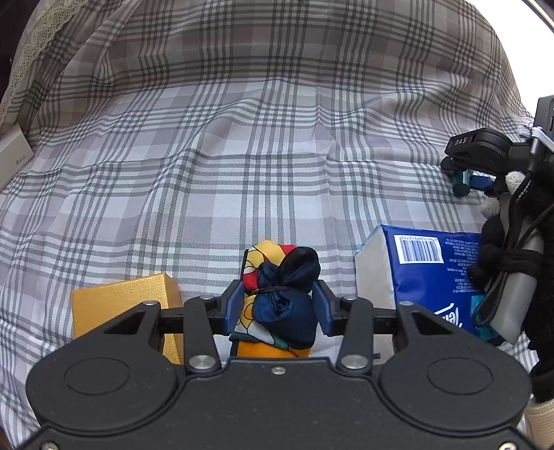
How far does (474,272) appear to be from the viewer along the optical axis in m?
0.14

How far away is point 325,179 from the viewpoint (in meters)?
0.25

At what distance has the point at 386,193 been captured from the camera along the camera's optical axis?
9.81 inches

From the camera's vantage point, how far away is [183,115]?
28.8 centimetres

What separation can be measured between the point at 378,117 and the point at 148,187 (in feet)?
0.95

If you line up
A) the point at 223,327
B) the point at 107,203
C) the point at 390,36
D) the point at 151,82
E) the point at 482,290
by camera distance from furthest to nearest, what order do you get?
the point at 151,82, the point at 390,36, the point at 107,203, the point at 482,290, the point at 223,327

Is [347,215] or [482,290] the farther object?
[347,215]

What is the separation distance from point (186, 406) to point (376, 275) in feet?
0.48

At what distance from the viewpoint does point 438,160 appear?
0.28m

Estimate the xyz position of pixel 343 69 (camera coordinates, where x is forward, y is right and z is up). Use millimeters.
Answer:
(321, 95, 230)

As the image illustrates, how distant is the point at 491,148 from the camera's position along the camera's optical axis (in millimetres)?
145

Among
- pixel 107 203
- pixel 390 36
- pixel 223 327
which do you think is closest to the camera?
pixel 223 327

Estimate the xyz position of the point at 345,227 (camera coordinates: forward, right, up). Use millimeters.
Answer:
(226, 59, -1)

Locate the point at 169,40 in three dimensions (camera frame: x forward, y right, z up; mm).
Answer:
(274, -157, 265)

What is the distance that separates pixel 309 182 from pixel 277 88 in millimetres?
165

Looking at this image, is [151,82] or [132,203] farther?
[151,82]

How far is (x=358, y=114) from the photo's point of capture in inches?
11.50

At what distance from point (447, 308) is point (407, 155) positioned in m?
0.20

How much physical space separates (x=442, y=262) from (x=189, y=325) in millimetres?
160

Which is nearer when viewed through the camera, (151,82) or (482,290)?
(482,290)

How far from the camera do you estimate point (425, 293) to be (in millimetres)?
141

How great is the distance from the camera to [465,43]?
0.854 feet

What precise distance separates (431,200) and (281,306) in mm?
213
